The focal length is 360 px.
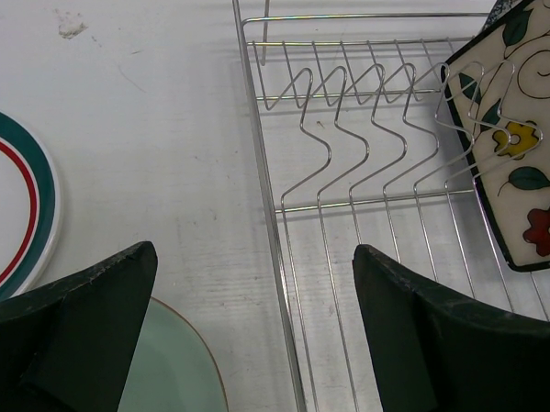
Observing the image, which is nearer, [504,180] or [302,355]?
[302,355]

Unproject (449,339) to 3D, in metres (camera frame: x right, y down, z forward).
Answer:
(0.034, 0.026, 0.071)

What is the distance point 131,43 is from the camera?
0.358 meters

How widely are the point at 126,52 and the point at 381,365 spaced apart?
364 millimetres

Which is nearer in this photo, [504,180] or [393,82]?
[504,180]

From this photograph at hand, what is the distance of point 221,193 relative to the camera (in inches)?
12.72

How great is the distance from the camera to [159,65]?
355mm

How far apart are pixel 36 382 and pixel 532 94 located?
368 mm

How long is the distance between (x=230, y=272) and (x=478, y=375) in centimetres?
25.3

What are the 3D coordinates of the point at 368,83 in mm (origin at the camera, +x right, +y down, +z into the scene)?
(99, -128, 383)

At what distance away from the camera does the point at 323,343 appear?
0.295m

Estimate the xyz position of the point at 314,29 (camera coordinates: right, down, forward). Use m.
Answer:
(0.043, -0.193, 0.396)

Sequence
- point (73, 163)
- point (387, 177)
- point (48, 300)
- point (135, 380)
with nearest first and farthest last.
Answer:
point (48, 300) → point (135, 380) → point (73, 163) → point (387, 177)

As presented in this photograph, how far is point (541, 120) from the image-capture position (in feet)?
0.962

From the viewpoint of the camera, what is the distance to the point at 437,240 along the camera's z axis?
34.0 centimetres

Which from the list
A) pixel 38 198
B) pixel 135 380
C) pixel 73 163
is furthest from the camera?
pixel 73 163

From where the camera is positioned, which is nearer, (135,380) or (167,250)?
(135,380)

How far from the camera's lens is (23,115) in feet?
1.046

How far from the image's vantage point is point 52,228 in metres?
0.267

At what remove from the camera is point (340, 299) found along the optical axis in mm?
309

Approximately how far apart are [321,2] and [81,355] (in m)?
0.428

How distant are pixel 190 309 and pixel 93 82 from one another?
0.234 m

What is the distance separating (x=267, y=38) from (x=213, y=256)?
24.0cm
